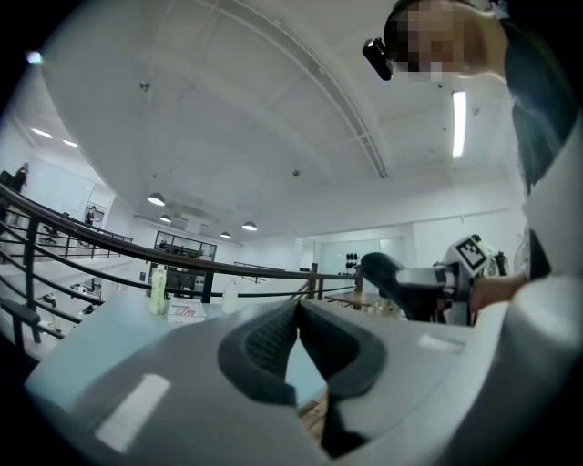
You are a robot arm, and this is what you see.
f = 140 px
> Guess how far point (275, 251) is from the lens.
Point (275, 251) sits about 5738 mm away.
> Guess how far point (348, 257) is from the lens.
Point (348, 257) sits about 5444 mm away.
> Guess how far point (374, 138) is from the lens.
Point (374, 138) sits about 2106 mm away.
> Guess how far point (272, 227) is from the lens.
Point (272, 227) sits about 5719 mm away.
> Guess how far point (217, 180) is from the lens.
Point (217, 180) sits about 4044 mm away.
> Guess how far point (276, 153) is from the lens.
Point (276, 153) sits about 3082 mm away.
